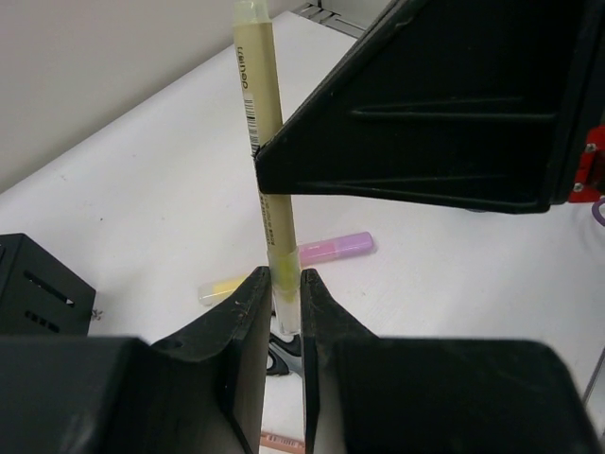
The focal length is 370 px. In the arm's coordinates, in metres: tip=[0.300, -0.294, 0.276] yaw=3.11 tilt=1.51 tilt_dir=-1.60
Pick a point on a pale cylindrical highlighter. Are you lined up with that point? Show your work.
Pale cylindrical highlighter: at (354, 245)
Going straight down, the gripper lands at: (285, 274)
Error right in the picture ≈ 0.059 m
Error up in the picture ≈ 0.166 m
Picture right, in the arm's axes = (cos(yaw), sin(yaw)) = (cos(3.11), sin(3.11)) = (-1.000, 0.032)
Picture up, in the arm's axes = (-sin(yaw), cos(yaw)) = (-0.032, -1.000)
Move = error right × picture right + error up × picture up = 0.059 × (-1.000, 0.032) + 0.166 × (-0.032, -1.000) = (-0.064, -0.164) m
New position = tip + move = (0.300, -0.294) + (-0.064, -0.164) = (0.236, -0.458) m
Length of the move = √((-0.064)² + (-0.164)²) = 0.176 m
Lined up (within 0.02 m)? 0.176 ≥ 0.02, so no
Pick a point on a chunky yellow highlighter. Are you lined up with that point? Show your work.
Chunky yellow highlighter: at (252, 28)
Going straight down, the gripper lands at: (285, 274)
Error right in the picture ≈ -0.003 m
Error up in the picture ≈ 0.028 m
Picture right, in the arm's axes = (cos(yaw), sin(yaw)) = (cos(3.11), sin(3.11)) = (-1.000, 0.032)
Picture up, in the arm's axes = (-sin(yaw), cos(yaw)) = (-0.032, -1.000)
Move = error right × picture right + error up × picture up = -0.003 × (-1.000, 0.032) + 0.028 × (-0.032, -1.000) = (0.002, -0.028) m
New position = tip + move = (0.300, -0.294) + (0.002, -0.028) = (0.302, -0.322) m
Length of the move = √(0.002² + (-0.028)²) = 0.028 m
Lined up (within 0.02 m)? 0.028 ≥ 0.02, so no
